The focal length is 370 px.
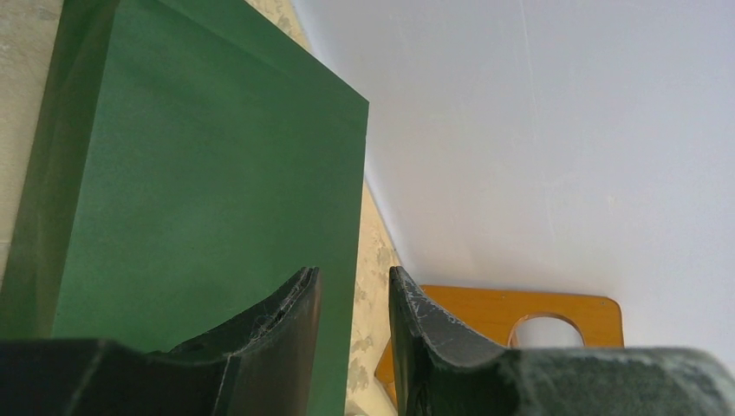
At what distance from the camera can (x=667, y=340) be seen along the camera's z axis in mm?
518

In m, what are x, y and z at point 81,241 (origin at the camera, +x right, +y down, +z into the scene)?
(-0.135, 0.014, 0.172)

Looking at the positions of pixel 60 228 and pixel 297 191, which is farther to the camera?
pixel 297 191

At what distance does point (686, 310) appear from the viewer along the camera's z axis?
18.82 inches

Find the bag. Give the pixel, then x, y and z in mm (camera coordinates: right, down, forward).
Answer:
[191,173], at (-106, -22, 217)

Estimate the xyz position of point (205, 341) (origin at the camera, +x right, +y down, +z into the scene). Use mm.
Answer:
(-34, 26, 75)

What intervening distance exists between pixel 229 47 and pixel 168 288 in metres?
0.156

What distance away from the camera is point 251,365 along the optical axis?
0.206 ft

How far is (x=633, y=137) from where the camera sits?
1.249 ft

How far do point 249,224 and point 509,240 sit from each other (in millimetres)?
399

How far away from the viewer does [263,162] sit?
26.2 cm

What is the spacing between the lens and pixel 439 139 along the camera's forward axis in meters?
0.480

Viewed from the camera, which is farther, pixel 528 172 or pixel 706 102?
pixel 528 172

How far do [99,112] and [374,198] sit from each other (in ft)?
1.383

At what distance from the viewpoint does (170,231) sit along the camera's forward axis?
0.205 metres

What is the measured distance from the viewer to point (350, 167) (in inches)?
14.01

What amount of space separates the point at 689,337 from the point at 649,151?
0.298 metres

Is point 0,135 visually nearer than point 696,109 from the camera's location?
Yes
